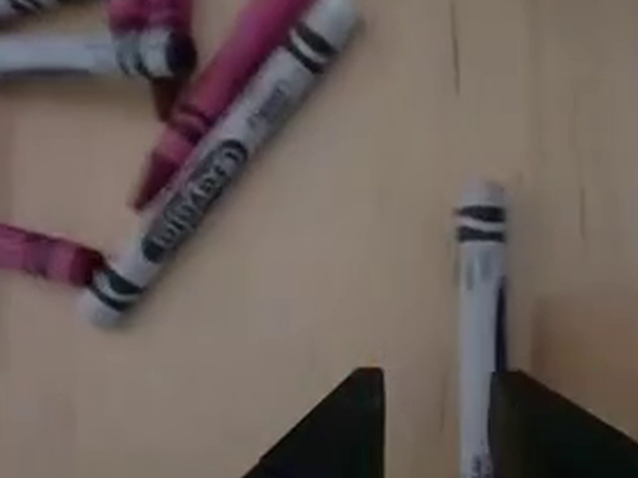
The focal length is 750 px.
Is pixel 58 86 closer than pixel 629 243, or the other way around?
pixel 629 243

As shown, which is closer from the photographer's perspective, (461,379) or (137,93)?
(461,379)

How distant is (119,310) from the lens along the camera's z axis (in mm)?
150

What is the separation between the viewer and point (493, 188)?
5.39 inches

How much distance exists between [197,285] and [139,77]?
0.043 m

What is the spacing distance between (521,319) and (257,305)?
0.051 metres

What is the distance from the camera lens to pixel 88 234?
0.162 meters

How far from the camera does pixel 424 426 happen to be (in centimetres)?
13.5

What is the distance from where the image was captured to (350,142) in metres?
0.150

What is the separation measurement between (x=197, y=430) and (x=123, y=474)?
0.058 feet

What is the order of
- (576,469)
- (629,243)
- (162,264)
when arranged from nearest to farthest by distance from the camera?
(576,469)
(629,243)
(162,264)

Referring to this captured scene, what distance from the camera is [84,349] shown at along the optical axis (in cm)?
15.7

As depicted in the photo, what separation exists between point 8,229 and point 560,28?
0.120 metres

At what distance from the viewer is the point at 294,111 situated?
0.506 ft

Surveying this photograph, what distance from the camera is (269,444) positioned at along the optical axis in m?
0.142

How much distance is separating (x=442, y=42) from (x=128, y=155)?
0.070 m

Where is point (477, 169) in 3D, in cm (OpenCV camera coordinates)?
(3.0, -1.3, 14.1)

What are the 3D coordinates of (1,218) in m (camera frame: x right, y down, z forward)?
(-0.069, -0.004, 0.169)

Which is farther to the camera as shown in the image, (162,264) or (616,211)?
(162,264)

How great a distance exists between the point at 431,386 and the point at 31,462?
0.275 ft

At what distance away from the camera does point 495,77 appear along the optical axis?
14.4 cm

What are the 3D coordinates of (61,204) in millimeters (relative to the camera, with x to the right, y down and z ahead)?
(-55, -7, 165)

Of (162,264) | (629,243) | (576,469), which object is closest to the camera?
(576,469)
